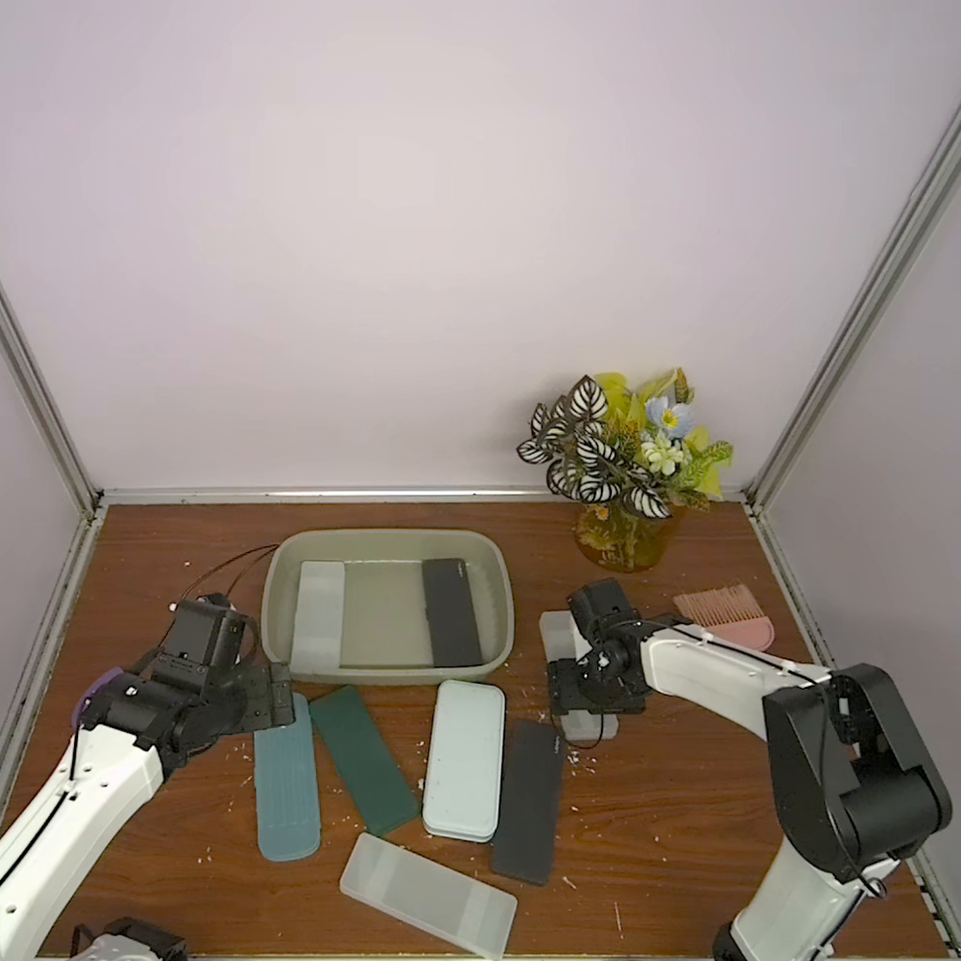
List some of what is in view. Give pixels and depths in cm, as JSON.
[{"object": "translucent pencil case front", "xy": [441, 901], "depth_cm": 80.4}, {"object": "dark grey pencil case", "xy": [526, 823], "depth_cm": 85.6}, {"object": "dark green pencil case", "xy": [380, 796], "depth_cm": 89.5}, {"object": "artificial plant in vase", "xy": [631, 460], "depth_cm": 93.1}]
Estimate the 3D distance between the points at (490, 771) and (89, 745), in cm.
52.5
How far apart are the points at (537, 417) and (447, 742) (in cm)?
46.7
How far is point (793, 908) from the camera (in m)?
0.574
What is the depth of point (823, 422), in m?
1.097
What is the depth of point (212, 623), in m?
0.614
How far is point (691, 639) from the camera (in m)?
0.654
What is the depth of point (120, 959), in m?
0.615
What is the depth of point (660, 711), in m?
0.975
